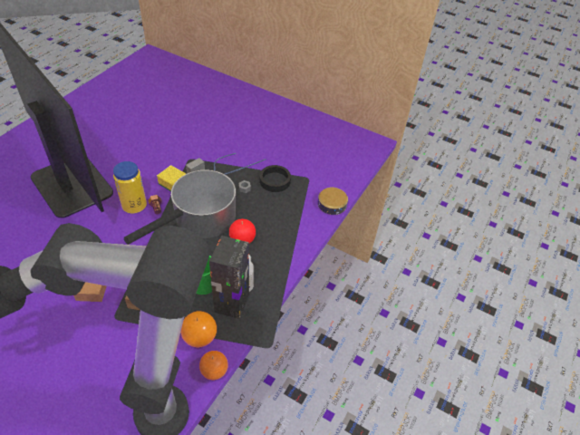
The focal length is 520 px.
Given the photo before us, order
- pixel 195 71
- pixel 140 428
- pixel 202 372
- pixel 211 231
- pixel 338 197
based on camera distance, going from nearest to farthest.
pixel 140 428
pixel 202 372
pixel 211 231
pixel 338 197
pixel 195 71

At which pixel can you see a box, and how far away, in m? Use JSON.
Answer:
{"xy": [230, 276], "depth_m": 1.114}

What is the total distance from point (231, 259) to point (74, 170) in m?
0.531

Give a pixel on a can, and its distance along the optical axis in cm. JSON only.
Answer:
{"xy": [333, 200], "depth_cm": 146.7}

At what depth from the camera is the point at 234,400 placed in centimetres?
177.5

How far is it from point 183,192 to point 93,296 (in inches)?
14.89

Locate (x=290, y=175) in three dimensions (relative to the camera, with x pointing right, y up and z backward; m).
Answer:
(0.001, 0.125, -1.544)

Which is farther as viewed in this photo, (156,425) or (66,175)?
(66,175)

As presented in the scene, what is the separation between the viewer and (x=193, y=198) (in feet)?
4.873

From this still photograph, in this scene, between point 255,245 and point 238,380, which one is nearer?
point 255,245

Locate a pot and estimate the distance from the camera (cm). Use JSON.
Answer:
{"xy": [198, 200], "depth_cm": 148.2}

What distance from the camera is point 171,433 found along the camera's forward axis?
1021 millimetres

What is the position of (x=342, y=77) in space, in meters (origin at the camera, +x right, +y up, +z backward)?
(0.168, 0.451, -1.670)

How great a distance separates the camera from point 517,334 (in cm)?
200.5

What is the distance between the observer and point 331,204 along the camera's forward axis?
1.457 meters

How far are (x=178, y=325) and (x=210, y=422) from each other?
3.621ft

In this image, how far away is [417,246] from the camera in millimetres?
2281

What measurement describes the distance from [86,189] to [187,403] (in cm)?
60.3

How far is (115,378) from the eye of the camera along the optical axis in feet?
3.676

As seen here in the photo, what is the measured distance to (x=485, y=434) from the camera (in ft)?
5.710
